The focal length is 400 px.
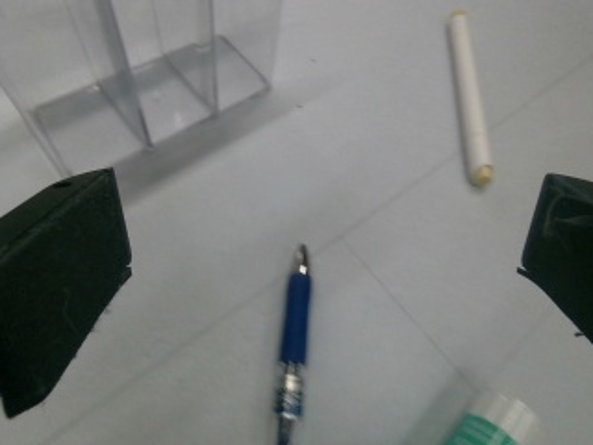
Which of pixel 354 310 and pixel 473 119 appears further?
pixel 473 119

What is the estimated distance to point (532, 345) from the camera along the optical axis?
0.185 meters

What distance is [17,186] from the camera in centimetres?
19.0

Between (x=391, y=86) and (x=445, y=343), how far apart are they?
16.1 cm

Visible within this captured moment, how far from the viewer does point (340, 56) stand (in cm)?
26.4

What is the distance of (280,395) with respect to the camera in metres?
0.155

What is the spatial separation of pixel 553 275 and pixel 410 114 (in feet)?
0.614

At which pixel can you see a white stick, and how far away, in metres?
[469, 91], 0.252 metres

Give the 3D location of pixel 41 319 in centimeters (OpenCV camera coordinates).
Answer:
(-4.0, 1.5, 6.4)

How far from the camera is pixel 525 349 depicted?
0.603ft

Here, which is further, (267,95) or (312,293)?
(267,95)

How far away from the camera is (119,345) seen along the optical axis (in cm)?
16.3

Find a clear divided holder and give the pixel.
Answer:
(119, 63)

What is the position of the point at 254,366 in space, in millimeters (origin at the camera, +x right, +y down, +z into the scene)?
(-17, 59, 166)

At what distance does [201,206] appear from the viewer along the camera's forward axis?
0.198 metres

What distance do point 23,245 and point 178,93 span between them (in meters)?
0.188

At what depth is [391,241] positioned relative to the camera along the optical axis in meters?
0.202

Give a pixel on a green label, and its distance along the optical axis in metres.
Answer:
(482, 425), 0.146 metres

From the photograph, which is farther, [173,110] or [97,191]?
[173,110]

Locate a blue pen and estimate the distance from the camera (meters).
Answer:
(295, 325), 0.167 meters

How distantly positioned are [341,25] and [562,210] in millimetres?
245
